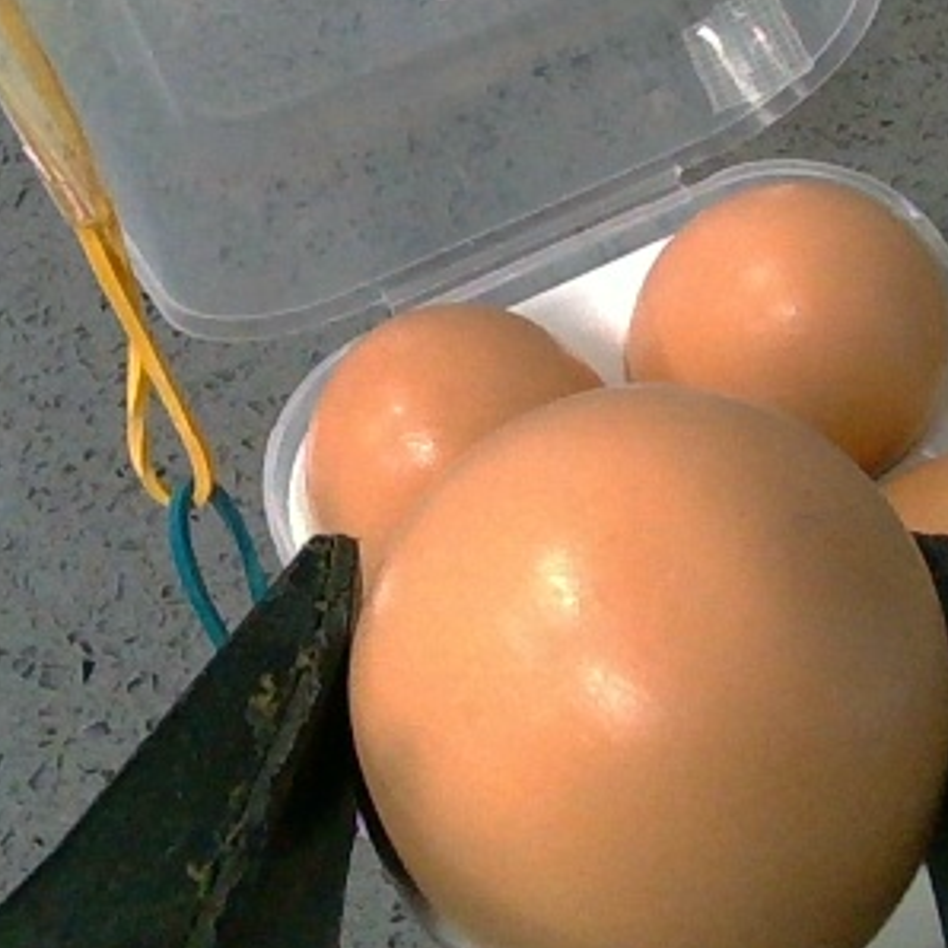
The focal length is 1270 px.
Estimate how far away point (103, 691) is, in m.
0.19
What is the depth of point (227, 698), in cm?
7.7
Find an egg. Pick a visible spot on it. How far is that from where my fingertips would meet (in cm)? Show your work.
Where the fingertips would meet: at (598, 580), depth ≈ 10.0 cm
Egg: at (796, 297), depth ≈ 15.1 cm
Forward = object depth - fingertip depth = 15.1 - 10.0 = 5.1 cm
Right of the fingertips ≈ 2.7 cm
Down from the fingertips ≈ -2.2 cm
Distance = sqrt(forward^2 + right^2 + down^2) = sqrt(5.1^2 + 2.7^2 + (-2.2)^2) = 6.2 cm
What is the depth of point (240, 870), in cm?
6.6
